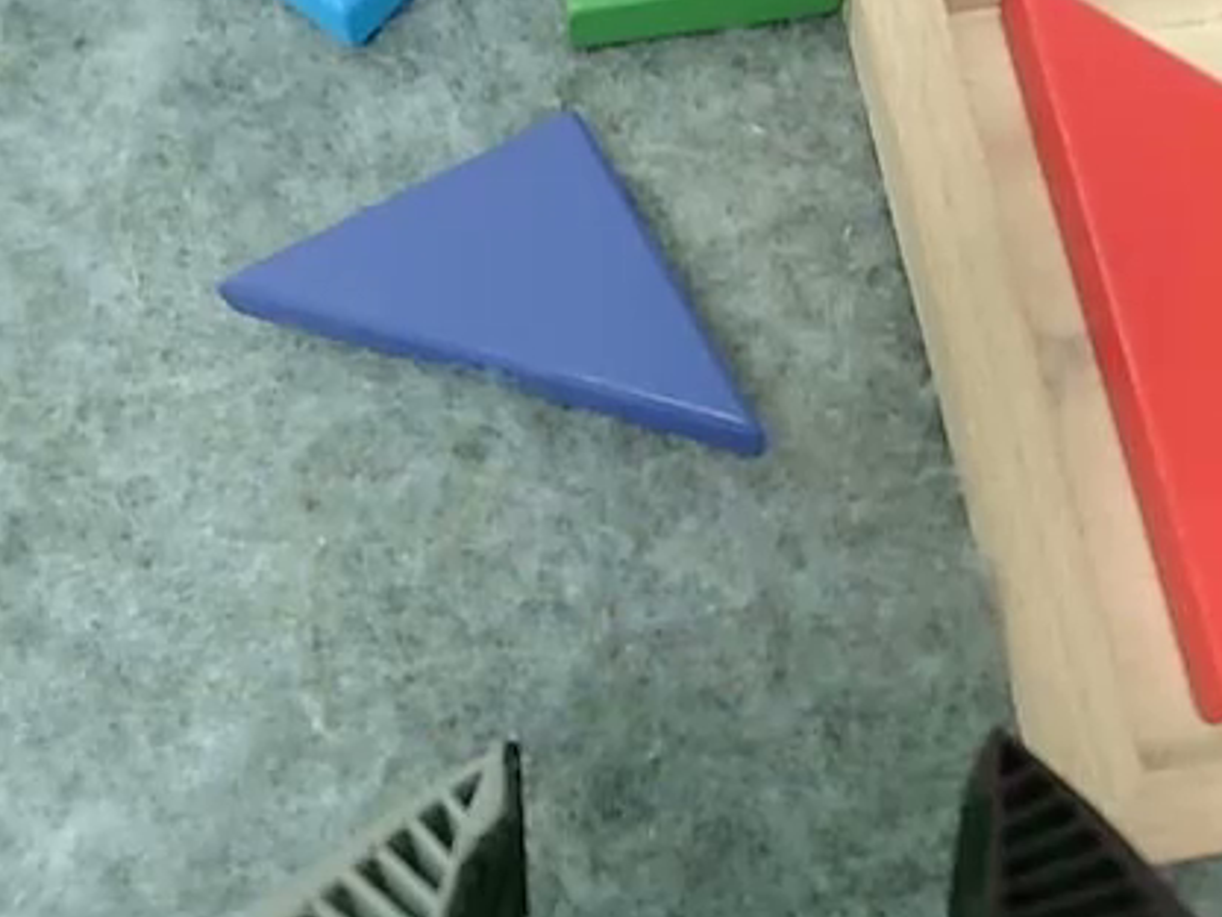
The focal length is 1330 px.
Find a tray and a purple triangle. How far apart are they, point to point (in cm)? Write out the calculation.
Tray: pixel (1041, 639), depth ≈ 11.9 cm
Purple triangle: pixel (512, 286), depth ≈ 12.8 cm
Gap across the image ≈ 5.8 cm
Depth gap = 12.8 - 11.9 = 0.9 cm
Distance = sqrt(gap across the image^2 + depth gap^2) = sqrt(5.8^2 + 0.9^2) = 5.9 cm
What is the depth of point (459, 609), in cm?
12.4
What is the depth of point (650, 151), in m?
0.137
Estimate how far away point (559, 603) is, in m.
0.124
